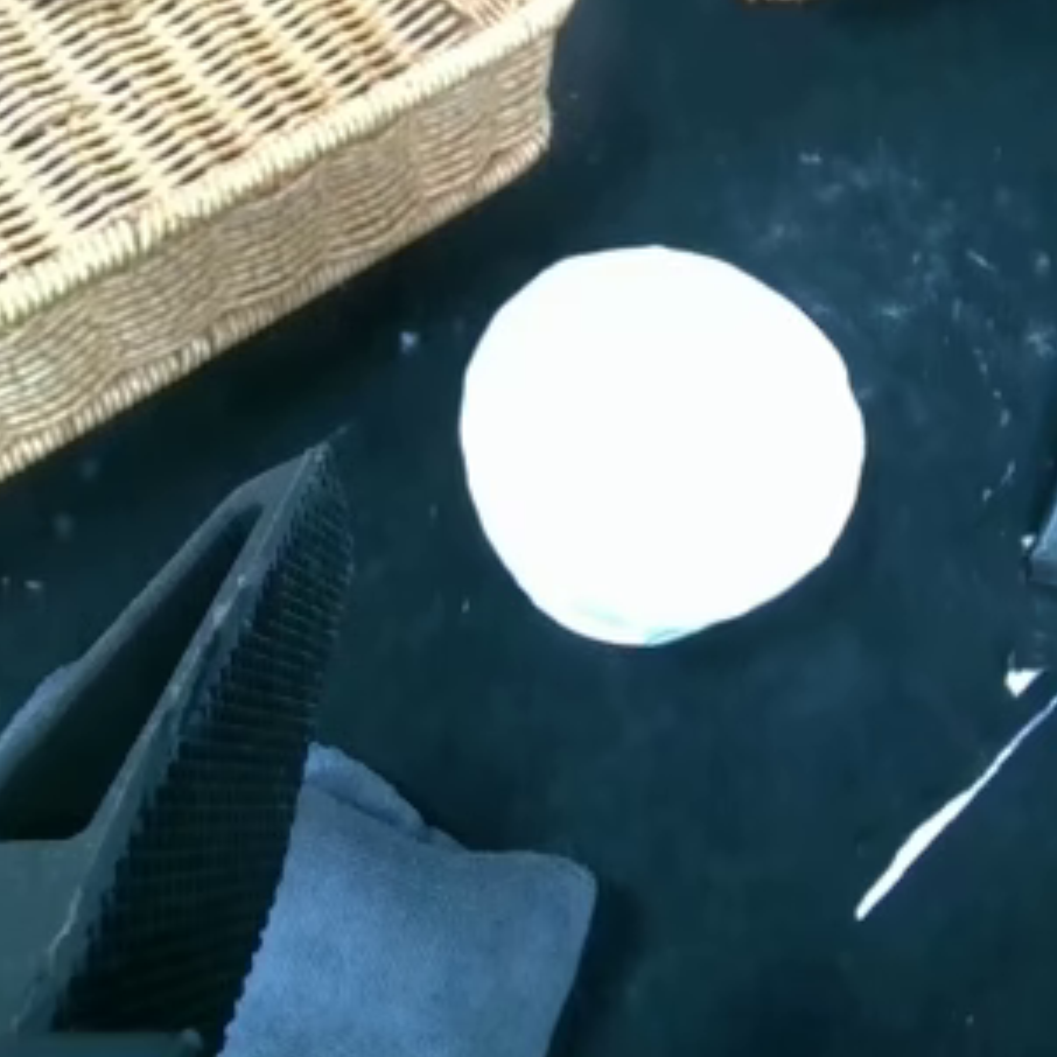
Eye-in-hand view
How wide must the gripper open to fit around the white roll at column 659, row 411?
4.1 inches
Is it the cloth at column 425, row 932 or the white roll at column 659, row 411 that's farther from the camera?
The white roll
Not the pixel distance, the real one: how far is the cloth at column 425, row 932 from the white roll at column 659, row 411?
5.3 inches
